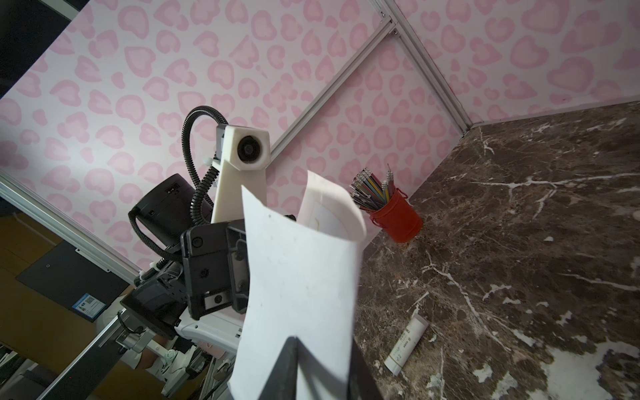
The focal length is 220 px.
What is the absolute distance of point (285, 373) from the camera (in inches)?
2.69

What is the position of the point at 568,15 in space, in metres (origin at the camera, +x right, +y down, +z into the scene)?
(0.447, -0.311, 0.401)

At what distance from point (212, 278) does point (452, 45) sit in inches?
30.10

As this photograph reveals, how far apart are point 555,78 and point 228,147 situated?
0.688 metres

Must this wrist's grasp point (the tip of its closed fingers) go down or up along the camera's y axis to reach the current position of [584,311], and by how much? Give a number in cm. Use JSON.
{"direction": "down", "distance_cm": 7.2}

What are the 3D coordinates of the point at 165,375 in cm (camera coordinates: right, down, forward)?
(-75.5, 80.6, 110.3)

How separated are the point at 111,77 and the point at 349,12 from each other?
674 mm

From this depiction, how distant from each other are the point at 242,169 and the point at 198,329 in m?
0.383

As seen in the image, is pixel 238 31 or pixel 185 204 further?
pixel 238 31

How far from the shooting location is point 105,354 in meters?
0.705

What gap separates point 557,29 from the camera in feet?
1.400

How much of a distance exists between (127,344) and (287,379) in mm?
960

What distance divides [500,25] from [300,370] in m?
0.712

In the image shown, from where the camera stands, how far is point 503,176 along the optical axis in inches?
19.13

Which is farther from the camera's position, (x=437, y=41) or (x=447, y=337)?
(x=437, y=41)

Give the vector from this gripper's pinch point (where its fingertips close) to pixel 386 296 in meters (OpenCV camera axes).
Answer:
(0.155, 0.151, 0.411)

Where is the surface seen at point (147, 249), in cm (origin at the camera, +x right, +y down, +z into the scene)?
(-50.4, 13.6, 66.2)

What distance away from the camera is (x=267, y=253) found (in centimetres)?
9.2

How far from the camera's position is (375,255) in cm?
63.2

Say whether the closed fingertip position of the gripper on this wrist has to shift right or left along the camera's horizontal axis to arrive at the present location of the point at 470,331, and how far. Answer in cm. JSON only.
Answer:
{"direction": "right", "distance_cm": 23.1}

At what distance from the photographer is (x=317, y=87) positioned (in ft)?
2.228

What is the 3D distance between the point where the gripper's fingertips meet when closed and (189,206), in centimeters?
19.6

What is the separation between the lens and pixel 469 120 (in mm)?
742

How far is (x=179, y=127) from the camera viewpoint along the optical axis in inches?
24.93

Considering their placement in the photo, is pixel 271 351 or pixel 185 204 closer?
pixel 271 351

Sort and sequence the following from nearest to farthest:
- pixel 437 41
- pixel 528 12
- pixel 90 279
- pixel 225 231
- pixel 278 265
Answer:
1. pixel 278 265
2. pixel 225 231
3. pixel 528 12
4. pixel 437 41
5. pixel 90 279

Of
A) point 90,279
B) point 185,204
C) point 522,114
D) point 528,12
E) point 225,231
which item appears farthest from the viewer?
point 90,279
